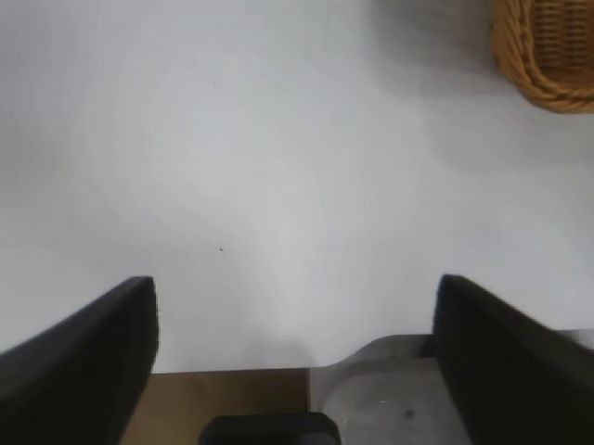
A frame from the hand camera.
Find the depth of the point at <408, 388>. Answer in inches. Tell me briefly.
14.4 in, roughly.
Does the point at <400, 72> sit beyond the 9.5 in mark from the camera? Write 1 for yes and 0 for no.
1
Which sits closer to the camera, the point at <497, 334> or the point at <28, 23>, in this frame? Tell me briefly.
Going with the point at <497, 334>.
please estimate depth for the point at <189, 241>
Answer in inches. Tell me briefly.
That's 13.8 in.
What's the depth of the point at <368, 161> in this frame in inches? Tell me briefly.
14.0 in or so.
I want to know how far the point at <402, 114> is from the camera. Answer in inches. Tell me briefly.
Looks like 14.0 in.
